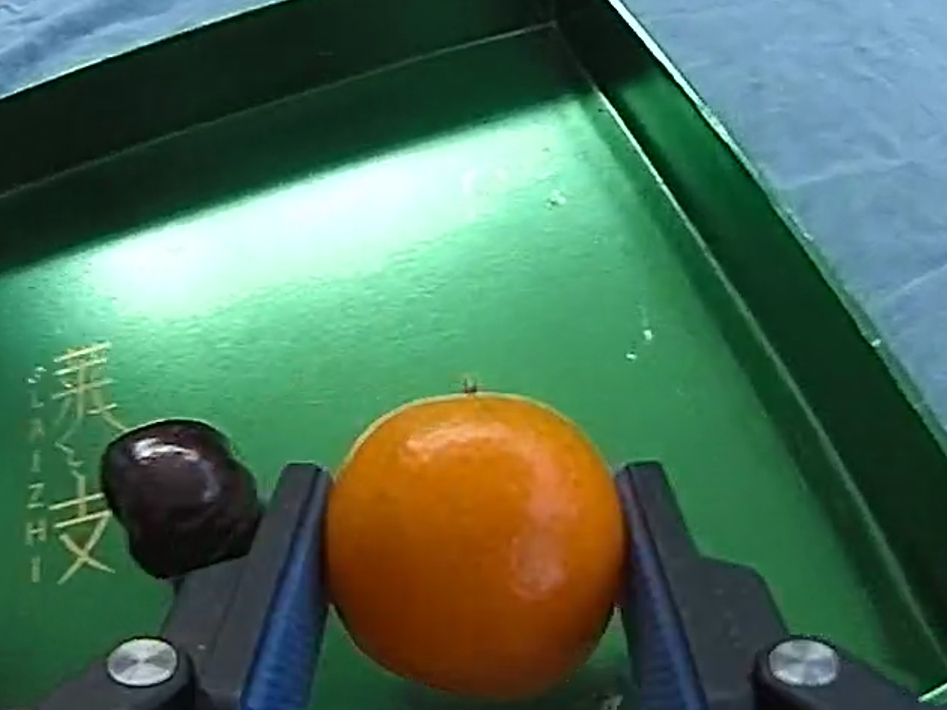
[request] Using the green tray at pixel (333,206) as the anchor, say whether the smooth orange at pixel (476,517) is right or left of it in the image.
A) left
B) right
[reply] B
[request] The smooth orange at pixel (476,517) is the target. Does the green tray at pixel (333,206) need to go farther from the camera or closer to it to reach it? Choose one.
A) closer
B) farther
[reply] A
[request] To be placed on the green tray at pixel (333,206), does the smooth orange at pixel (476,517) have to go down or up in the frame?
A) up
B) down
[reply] A
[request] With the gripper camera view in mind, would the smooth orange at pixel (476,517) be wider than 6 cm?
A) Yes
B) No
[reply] B
